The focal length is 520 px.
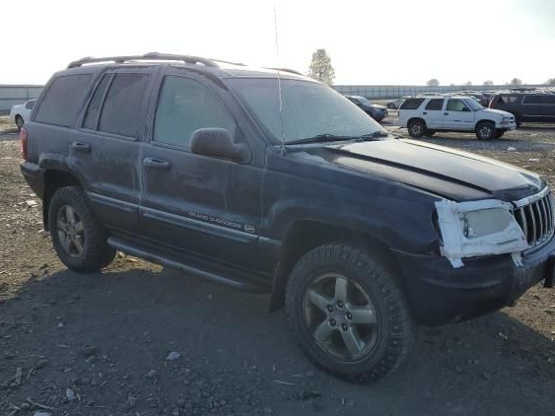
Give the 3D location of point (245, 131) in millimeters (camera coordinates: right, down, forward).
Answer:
(-211, -512, 3506)

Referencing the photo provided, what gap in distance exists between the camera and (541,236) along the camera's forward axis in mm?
3292

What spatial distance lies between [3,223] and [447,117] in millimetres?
16840

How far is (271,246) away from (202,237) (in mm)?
630

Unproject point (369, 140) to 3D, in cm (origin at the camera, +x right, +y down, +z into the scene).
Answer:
(71, -52, 402)

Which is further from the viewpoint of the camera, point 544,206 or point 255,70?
point 255,70

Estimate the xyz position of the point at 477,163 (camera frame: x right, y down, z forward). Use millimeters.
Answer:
(1400, -314, 3623)

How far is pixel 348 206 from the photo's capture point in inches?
117

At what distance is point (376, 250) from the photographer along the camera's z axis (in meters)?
3.02

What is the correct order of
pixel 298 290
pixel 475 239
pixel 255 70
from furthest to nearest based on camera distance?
pixel 255 70
pixel 298 290
pixel 475 239

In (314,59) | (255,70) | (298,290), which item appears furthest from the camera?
(314,59)

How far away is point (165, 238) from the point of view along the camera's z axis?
4.07 m

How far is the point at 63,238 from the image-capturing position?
5047 mm

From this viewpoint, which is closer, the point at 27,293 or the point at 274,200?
the point at 274,200

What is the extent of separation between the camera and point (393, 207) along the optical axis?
2.82m

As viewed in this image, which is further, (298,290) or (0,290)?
(0,290)

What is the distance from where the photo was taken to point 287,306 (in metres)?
3.38

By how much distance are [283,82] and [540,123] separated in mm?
24678

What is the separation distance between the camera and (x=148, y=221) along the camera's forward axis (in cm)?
412

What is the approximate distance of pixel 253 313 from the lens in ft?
13.7

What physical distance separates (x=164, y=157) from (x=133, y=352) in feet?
4.66

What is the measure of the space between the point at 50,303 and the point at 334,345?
2507 millimetres

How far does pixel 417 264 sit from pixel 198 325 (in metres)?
1.88
